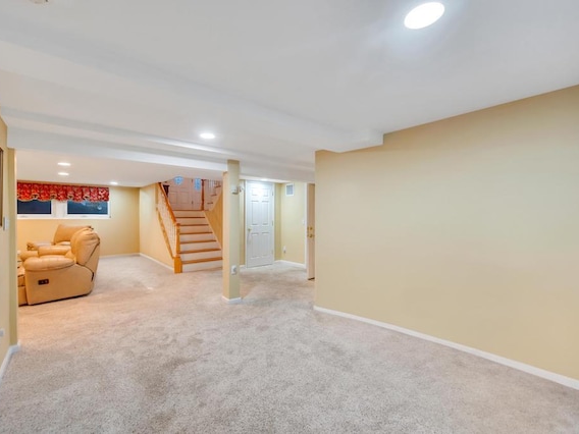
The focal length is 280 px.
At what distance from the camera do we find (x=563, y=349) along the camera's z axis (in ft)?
7.12

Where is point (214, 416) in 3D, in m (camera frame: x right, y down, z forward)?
(-0.48, 1.27, 1.74)

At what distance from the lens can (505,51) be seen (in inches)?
61.9

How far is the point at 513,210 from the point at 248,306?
313 centimetres

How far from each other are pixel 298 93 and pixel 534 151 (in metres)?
1.92

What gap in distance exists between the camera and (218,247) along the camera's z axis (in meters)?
6.97

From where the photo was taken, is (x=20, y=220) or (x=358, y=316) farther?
(x=20, y=220)

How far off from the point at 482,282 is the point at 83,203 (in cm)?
884

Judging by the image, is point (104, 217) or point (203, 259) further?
point (104, 217)

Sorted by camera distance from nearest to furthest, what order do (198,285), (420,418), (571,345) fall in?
1. (420,418)
2. (571,345)
3. (198,285)

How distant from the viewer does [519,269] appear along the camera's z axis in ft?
7.68

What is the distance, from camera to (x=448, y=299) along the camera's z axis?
2719 mm

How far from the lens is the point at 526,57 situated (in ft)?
5.43

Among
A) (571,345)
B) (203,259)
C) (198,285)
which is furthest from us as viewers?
(203,259)

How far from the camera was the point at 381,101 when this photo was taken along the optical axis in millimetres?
2215

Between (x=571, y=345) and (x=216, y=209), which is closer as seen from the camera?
(x=571, y=345)

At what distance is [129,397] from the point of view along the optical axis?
1.89m

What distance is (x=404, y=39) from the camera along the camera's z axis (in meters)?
1.42

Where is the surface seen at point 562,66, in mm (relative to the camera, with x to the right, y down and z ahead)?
(1677, -928, 1780)

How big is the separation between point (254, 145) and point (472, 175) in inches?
90.2

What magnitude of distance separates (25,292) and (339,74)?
4.89 m

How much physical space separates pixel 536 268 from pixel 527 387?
889 mm

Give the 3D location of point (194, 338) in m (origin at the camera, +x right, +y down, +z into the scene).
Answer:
(-1.00, 1.26, 2.82)
